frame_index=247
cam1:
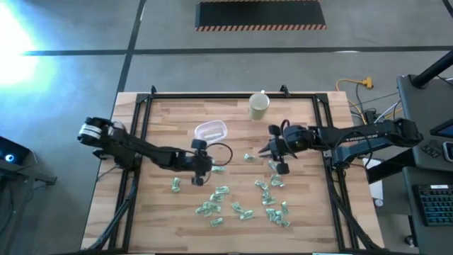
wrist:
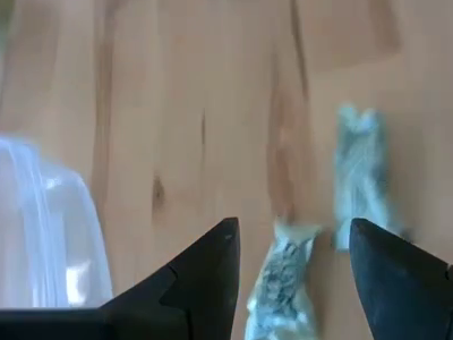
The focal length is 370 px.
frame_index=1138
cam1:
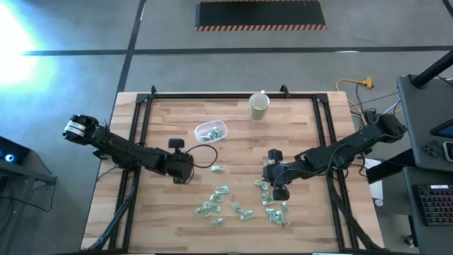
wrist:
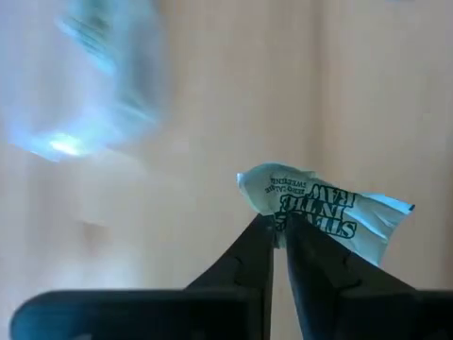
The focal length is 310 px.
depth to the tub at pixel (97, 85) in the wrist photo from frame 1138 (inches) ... 8.7
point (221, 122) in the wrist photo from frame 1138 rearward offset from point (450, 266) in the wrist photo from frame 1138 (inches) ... 2.2
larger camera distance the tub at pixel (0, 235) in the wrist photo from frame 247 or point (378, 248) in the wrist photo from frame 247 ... tub at pixel (0, 235) in the wrist photo from frame 247
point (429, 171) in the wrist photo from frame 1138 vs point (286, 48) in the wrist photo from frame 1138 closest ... point (429, 171) in the wrist photo from frame 1138
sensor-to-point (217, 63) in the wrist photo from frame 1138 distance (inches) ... 6.8
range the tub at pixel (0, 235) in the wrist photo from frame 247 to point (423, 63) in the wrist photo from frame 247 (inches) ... 10.2
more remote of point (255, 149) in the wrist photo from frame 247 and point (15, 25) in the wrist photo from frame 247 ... point (15, 25) in the wrist photo from frame 247
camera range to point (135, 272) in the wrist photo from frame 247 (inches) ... 7.3
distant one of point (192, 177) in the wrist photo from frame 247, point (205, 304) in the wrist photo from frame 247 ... point (192, 177) in the wrist photo from frame 247
